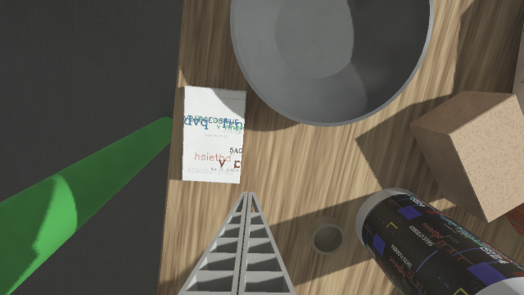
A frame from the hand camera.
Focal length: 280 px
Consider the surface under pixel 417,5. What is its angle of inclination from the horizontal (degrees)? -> Approximately 62 deg.
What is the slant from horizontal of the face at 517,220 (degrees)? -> Approximately 90 deg.
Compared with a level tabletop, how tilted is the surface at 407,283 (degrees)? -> Approximately 90 deg.
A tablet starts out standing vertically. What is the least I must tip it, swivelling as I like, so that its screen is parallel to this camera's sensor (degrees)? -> Approximately 75 deg.
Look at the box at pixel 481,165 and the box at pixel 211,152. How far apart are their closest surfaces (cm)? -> Approximately 14.7 centimeters.
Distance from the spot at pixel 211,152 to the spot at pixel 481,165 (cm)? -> Approximately 20.7 centimeters.
